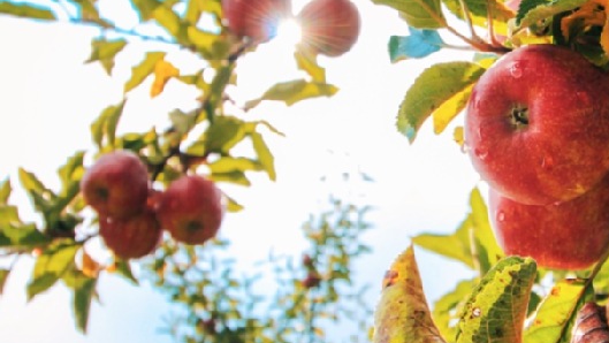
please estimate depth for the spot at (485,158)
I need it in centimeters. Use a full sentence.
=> In camera coordinates, the spot at (485,158) has a depth of 47.9 centimeters.
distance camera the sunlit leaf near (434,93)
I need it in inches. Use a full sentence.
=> The distance from the camera to the sunlit leaf near (434,93) is 20.0 inches.
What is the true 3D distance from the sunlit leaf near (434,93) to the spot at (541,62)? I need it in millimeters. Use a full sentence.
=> The Euclidean distance from the sunlit leaf near (434,93) to the spot at (541,62) measures 62 millimeters.
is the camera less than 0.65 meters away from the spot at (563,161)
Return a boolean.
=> True
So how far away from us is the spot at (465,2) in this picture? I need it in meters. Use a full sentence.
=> From the viewpoint of this photo, the spot at (465,2) is 0.503 meters away.
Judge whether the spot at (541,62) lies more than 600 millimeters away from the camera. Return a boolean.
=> False
